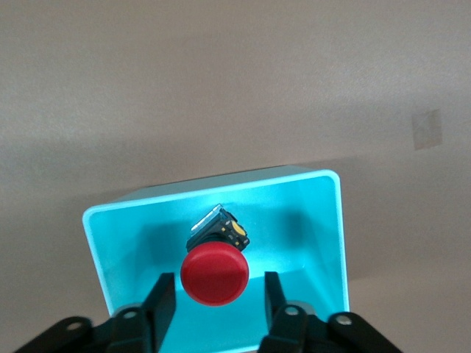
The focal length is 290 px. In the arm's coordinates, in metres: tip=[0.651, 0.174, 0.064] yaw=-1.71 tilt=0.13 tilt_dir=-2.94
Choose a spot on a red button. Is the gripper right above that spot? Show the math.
Red button: at (214, 276)
Spot straight below the gripper: (219, 287)
Gap right in the picture ≈ -0.003 m
Gap up in the picture ≈ 0.011 m
Picture right, in the arm's axes = (cos(yaw), sin(yaw)) = (cos(-1.71), sin(-1.71)) = (-0.139, -0.990)
Picture up, in the arm's axes = (-sin(yaw), cos(yaw)) = (0.990, -0.139)
Move = gap right × picture right + gap up × picture up = -0.003 × (-0.139, -0.990) + 0.011 × (0.990, -0.139) = (0.011, 0.001) m
Goal = tip + move = (0.651, 0.174) + (0.011, 0.001) = (0.662, 0.175) m
Distance to move = √(0.011² + 0.001²) = 0.011 m
Lined up (within 0.02 m)? 0.011 < 0.02, so yes
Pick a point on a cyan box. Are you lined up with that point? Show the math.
Cyan box: at (323, 236)
Spot straight below the gripper: (219, 287)
Gap right in the picture ≈ 0.069 m
Gap up in the picture ≈ 0.017 m
Picture right, in the arm's axes = (cos(yaw), sin(yaw)) = (cos(-1.71), sin(-1.71)) = (-0.139, -0.990)
Picture up, in the arm's axes = (-sin(yaw), cos(yaw)) = (0.990, -0.139)
Move = gap right × picture right + gap up × picture up = 0.069 × (-0.139, -0.990) + 0.017 × (0.990, -0.139) = (0.007, -0.071) m
Goal = tip + move = (0.651, 0.174) + (0.007, -0.071) = (0.658, 0.103) m
Distance to move = √(0.007² + (-0.071)²) = 0.071 m
Lined up (within 0.02 m)? 0.071 ≥ 0.02, so no
